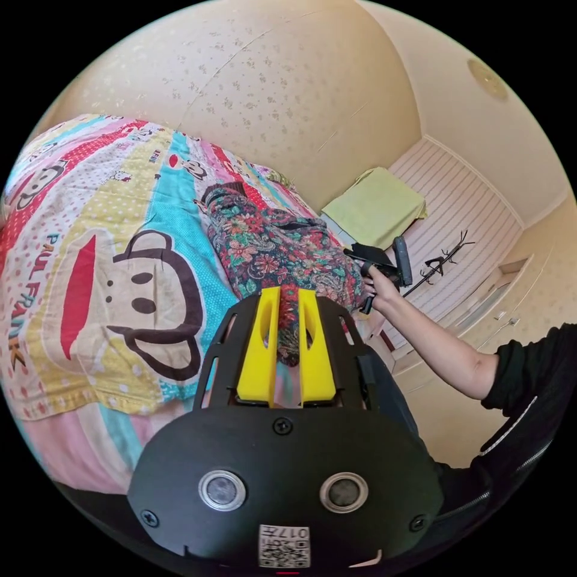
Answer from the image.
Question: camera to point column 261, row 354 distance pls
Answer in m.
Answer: Approximately 0.076m.

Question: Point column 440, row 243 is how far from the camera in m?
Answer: Approximately 1.952m.

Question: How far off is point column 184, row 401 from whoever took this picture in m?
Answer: Approximately 0.120m.

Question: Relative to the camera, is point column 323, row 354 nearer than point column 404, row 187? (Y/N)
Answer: Y.

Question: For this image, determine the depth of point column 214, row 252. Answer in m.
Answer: Approximately 0.264m.

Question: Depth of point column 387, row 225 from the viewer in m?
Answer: Approximately 2.032m.

